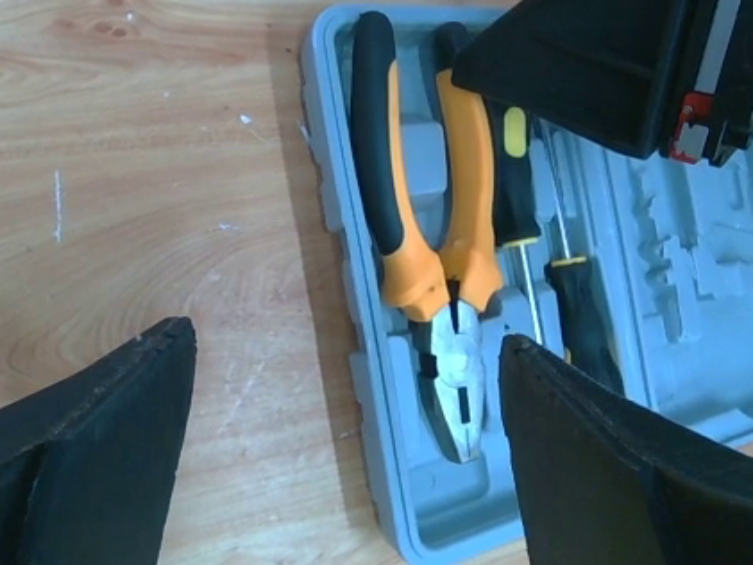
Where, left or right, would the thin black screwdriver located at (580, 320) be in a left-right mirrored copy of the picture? left
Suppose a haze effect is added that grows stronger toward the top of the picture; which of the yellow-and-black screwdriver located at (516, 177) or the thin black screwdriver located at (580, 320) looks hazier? the yellow-and-black screwdriver
